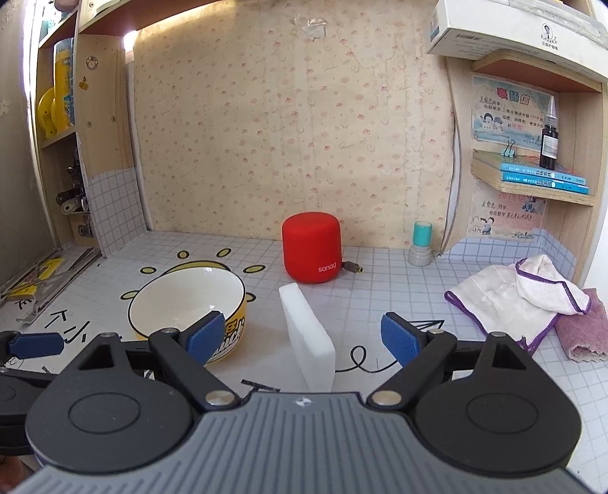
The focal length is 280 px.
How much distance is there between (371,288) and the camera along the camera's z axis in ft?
1.18

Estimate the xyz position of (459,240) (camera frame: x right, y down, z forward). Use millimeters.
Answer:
(244, -11, 400)

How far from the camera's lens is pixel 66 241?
509mm

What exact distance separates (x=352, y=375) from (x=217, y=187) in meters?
0.39

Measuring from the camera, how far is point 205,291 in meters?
0.28

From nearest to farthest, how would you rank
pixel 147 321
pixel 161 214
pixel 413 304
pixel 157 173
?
pixel 147 321, pixel 413 304, pixel 157 173, pixel 161 214

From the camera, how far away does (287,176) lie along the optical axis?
17.64 inches

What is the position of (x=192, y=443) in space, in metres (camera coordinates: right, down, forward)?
(-0.019, 0.034, 0.038)

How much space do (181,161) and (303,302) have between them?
1.273 feet

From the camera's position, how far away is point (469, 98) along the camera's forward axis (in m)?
0.31

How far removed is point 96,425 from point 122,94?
0.62m

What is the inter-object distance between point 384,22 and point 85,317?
58.9 cm

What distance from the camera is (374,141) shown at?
0.39 meters

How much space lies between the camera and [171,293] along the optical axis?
0.27m

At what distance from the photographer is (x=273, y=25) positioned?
0.34m

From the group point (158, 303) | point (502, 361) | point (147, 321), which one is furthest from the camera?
point (158, 303)

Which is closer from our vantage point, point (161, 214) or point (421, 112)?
point (421, 112)

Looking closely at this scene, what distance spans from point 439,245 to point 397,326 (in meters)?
0.36

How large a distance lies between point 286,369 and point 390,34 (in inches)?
17.47

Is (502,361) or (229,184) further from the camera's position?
(229,184)

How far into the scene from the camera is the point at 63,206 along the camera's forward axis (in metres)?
0.39

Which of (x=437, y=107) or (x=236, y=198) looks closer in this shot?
(x=437, y=107)

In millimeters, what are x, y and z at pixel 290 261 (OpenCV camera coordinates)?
(-18, 17, 372)
